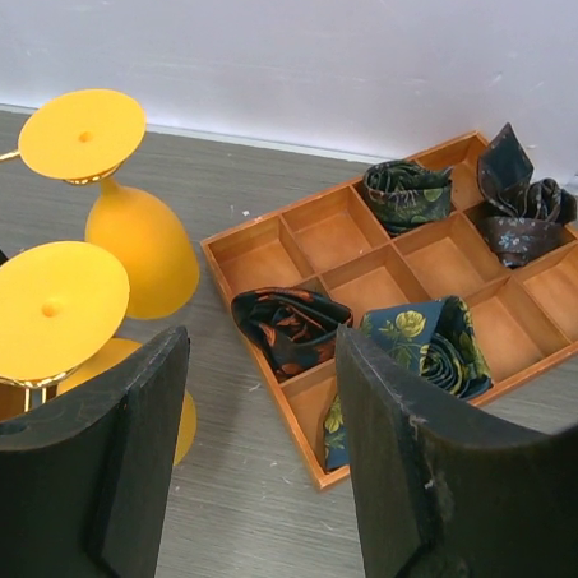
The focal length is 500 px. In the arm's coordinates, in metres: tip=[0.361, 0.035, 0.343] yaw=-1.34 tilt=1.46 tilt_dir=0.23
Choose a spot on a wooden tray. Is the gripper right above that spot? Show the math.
Wooden tray: at (539, 313)
Where the gripper would land: (274, 513)
Offset right in the picture ≈ 0.246 m
Offset up in the picture ≈ 0.160 m
Picture right, in the arm's axes = (cos(yaw), sin(yaw)) = (cos(-1.34), sin(-1.34)) = (0.229, -0.973)
Picture up, in the arm's axes = (-sin(yaw), cos(yaw)) = (0.973, 0.229)
Move = offset right × picture right + offset up × picture up = 0.246 × (0.229, -0.973) + 0.160 × (0.973, 0.229) = (0.212, -0.203) m
New position = tip + move = (0.361, 0.035) + (0.212, -0.203) = (0.573, -0.168) m
Length of the move = √(0.212² + (-0.203)²) = 0.294 m
Lined up (within 0.02 m)? 0.294 ≥ 0.02, so no
